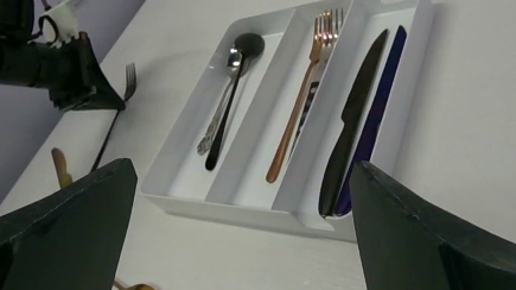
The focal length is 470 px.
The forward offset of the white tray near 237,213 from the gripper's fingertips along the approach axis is 0.12 m.
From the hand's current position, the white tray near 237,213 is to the left.
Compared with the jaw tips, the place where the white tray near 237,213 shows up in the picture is lower.
